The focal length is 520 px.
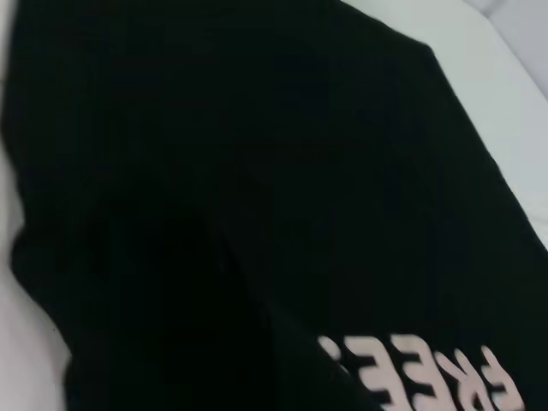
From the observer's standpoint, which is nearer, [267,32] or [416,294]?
[416,294]

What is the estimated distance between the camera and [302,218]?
1.140 feet

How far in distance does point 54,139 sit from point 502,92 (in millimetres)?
714

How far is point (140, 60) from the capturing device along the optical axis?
1.134ft

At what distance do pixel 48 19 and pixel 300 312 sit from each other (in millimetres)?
230

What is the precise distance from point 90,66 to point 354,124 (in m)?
0.240

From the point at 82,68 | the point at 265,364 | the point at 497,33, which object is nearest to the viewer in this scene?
the point at 265,364

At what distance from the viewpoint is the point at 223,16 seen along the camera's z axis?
44.4 centimetres

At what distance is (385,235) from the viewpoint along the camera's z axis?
39.1 centimetres

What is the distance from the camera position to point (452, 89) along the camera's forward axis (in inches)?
26.13

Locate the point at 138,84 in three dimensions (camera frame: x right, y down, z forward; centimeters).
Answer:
(-8.2, -7.9, 33.1)

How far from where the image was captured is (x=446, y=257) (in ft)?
1.380

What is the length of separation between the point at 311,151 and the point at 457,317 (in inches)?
6.35

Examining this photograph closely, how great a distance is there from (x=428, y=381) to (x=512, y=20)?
35.54 inches

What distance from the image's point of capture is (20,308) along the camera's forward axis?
0.692 ft

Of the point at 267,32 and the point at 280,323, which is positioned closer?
the point at 280,323

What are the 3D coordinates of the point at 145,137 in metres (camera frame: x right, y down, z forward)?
(-0.072, -0.042, 0.307)

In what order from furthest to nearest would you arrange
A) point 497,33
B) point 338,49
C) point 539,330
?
point 497,33, point 338,49, point 539,330

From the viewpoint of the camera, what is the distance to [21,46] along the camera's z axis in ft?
0.965

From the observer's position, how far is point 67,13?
1.080 feet

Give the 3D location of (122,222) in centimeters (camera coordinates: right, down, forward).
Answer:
(-7.2, 0.7, 26.0)

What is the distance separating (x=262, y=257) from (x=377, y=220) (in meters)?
0.129

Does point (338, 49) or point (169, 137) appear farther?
point (338, 49)
